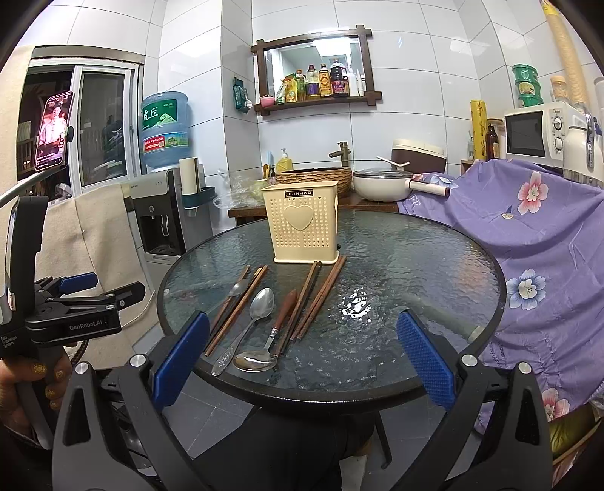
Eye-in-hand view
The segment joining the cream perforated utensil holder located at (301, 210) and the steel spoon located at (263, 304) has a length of 19.3 centimeters.
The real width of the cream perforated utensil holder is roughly 13.3 centimeters.
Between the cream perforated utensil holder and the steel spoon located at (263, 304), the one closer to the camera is the steel spoon.
